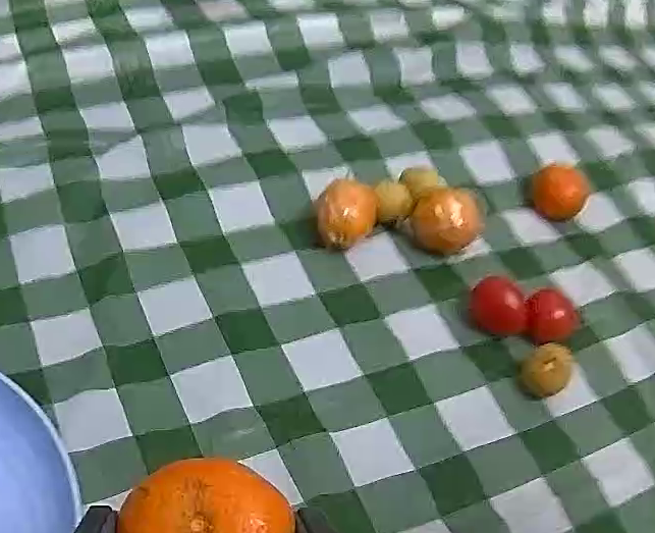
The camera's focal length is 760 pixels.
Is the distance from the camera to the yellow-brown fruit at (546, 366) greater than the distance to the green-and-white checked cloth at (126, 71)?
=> Nope
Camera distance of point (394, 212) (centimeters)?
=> I'd estimate 44.5 centimeters.
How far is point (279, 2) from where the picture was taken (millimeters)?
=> Point (279, 2) sits about 604 millimeters away.
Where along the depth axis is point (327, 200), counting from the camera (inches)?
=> Looks like 16.7 inches.
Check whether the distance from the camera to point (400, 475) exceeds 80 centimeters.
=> Nope
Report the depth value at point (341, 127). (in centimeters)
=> Estimated at 50.6 centimeters.
